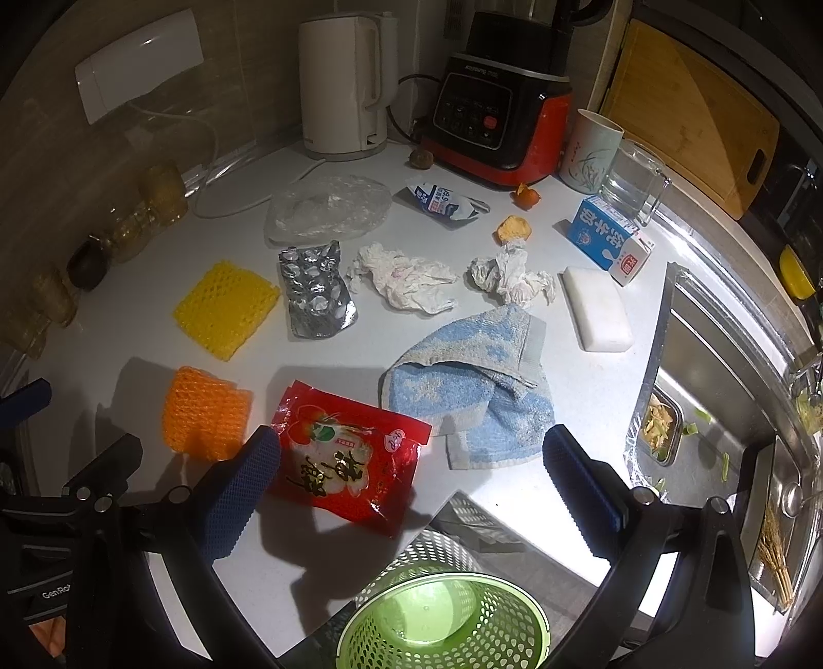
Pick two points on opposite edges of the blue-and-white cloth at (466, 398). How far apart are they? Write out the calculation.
Actual span ~ 11.9 cm
Opposite edges: (459, 320), (473, 468)
Span in pixels = sqrt((473 - 459)**2 + (468 - 320)**2) = 149 px
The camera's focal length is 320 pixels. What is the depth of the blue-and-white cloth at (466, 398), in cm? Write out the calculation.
Depth = focal length * actual span / span in pixels = 320 * 11.9 / 149 = 25.6 cm
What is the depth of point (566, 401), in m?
0.25
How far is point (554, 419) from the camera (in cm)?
22.6
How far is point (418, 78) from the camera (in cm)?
39.7
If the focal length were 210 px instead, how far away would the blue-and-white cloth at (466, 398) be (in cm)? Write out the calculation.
Depth = focal length * actual span / span in pixels = 210 * 11.9 / 149 = 16.8 cm
